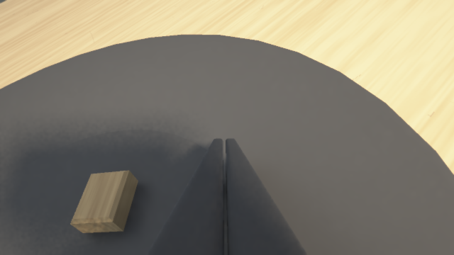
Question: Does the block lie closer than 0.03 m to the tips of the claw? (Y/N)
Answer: N

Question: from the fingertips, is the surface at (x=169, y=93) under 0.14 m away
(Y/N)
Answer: Y

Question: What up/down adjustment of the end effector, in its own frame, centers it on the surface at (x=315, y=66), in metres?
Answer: Up 0.030 m

